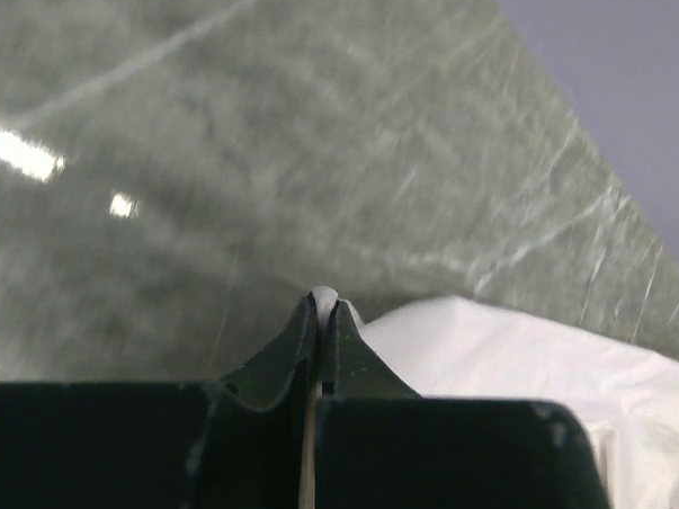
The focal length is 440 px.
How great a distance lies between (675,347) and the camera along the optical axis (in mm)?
474

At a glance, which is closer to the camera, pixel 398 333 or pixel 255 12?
pixel 255 12

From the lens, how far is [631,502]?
416 millimetres

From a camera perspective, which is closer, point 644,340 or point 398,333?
point 398,333

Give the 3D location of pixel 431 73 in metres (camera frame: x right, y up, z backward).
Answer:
(0.054, 0.106, -0.258)

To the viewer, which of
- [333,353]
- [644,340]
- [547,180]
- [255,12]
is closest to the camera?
[333,353]

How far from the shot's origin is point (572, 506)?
28 mm

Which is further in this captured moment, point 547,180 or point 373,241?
point 547,180

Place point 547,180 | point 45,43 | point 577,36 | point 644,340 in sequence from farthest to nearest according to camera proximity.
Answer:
point 644,340
point 547,180
point 577,36
point 45,43

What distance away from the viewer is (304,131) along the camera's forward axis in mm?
221

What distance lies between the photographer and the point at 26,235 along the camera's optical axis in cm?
16.8

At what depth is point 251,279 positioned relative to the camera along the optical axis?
0.22 meters

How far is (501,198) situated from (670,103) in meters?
0.13

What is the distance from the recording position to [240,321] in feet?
0.71

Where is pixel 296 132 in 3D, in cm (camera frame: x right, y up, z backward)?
(-2.1, 6.1, -21.9)

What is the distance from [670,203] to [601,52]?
0.18m

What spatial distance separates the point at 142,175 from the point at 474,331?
0.745 ft

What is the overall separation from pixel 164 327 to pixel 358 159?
0.424 feet

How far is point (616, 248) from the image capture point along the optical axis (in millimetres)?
387

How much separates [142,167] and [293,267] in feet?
0.28

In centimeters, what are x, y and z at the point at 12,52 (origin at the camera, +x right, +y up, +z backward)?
(-11.8, 7.3, -16.0)

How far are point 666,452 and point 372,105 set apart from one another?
45.8cm

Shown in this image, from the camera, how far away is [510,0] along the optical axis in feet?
0.91
